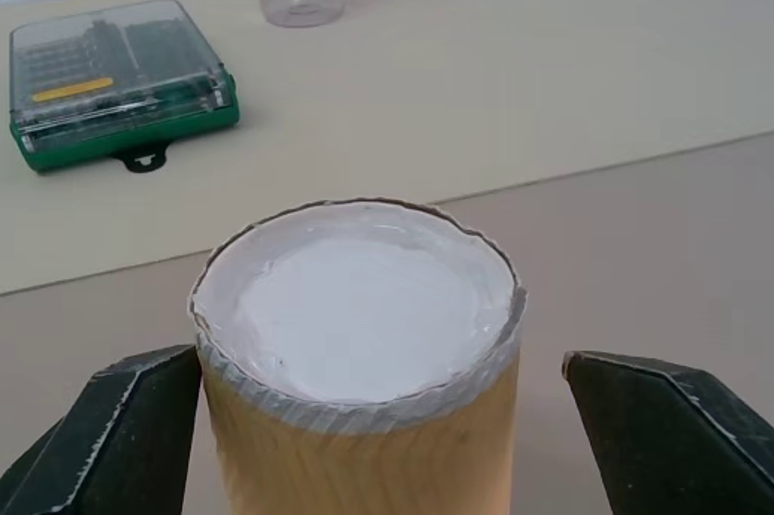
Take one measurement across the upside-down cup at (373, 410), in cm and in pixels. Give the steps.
Real size ≈ 5.2 cm
Edge pixels: (209, 410), (513, 410)
Size in the image = 513 − 209 = 304 px
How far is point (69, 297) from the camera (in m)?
0.223
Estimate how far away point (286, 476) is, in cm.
8.8
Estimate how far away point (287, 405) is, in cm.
8.1
